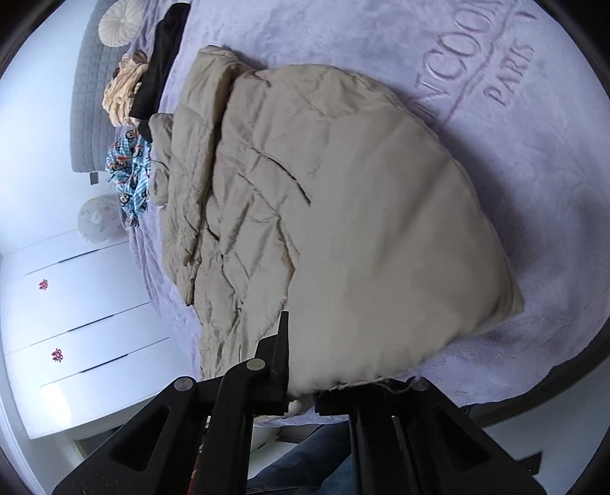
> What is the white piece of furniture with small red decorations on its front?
A set of drawers
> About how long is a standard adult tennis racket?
A standard adult tennis racket is about 69 centimetres (27 inches) long.
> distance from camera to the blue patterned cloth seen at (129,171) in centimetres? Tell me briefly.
77.8 centimeters.
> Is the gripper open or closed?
Partly open
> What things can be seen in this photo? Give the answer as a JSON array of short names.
["beige quilted fabric item", "purple bedspread", "black gripper", "grey headboard", "round cream cushion", "blue patterned cloth", "black cloth", "beige cloth", "white drawers"]
